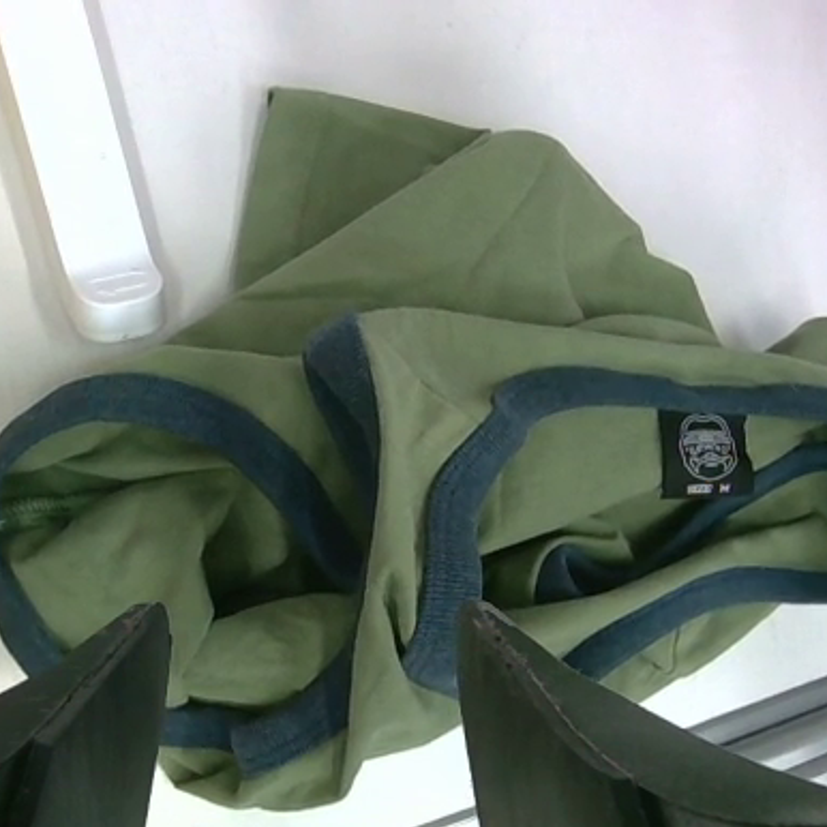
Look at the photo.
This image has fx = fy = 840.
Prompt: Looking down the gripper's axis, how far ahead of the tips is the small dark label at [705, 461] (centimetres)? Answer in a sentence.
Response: Along where the gripper points, the separation between its tips and the small dark label at [705, 461] is 13.2 centimetres.

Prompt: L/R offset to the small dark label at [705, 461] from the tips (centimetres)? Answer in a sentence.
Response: In the left-right direction, the small dark label at [705, 461] is displaced from the claw by 14.5 centimetres right.

